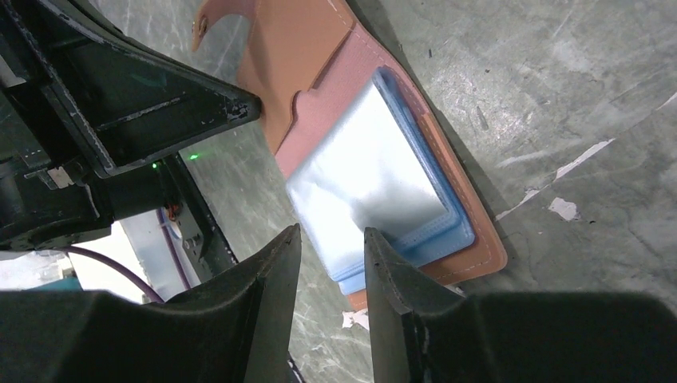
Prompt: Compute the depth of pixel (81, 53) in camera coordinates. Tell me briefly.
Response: The camera is 16.0cm from pixel (81, 53).

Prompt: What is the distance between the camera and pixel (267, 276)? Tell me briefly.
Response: The depth is 8.9cm.

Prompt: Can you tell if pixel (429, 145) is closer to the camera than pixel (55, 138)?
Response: Yep.

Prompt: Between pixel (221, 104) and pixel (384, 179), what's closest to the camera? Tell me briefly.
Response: pixel (384, 179)

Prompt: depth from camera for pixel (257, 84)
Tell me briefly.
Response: 19.6cm or so.

